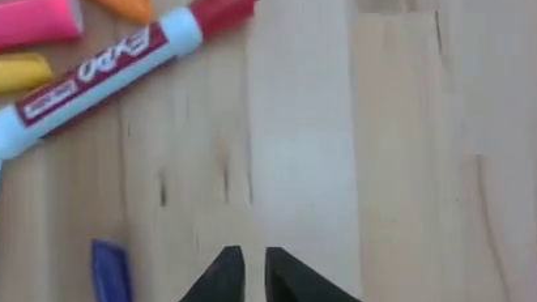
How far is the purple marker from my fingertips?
80mm
